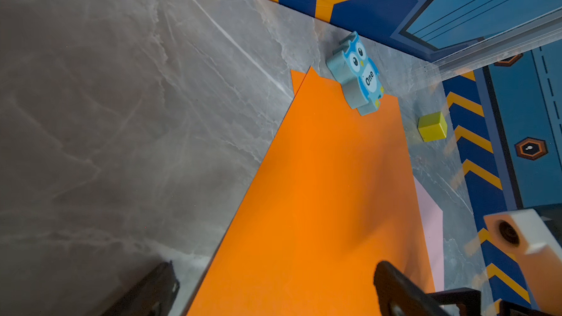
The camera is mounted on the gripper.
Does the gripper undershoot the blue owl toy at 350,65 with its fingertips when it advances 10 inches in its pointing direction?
no
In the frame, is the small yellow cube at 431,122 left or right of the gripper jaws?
right
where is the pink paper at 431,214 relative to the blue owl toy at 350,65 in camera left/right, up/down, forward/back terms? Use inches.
right by 6.6 inches, down by 6.5 inches and forward by 4.8 inches
